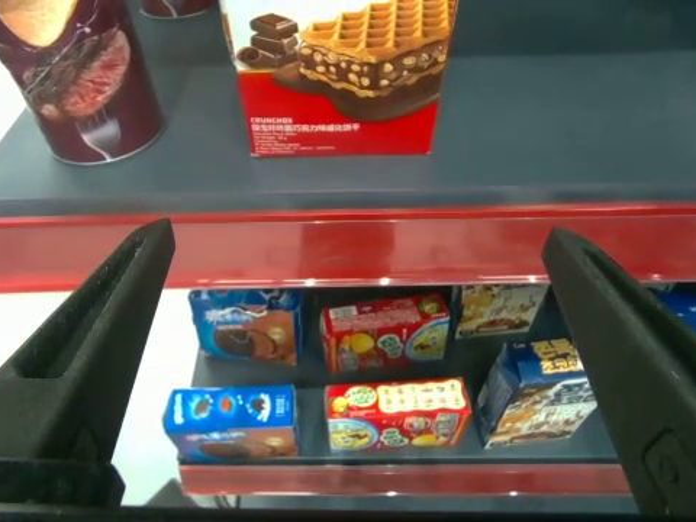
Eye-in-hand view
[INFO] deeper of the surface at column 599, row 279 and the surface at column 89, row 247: The surface at column 89, row 247
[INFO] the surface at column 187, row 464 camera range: 0.529 m
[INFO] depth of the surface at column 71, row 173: 0.241 m
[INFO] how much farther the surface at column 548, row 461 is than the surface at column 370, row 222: 0.312 m
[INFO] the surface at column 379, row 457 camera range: 0.541 m
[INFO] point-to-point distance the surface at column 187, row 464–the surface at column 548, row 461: 0.411 m
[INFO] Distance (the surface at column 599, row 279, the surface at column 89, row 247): 0.222 m
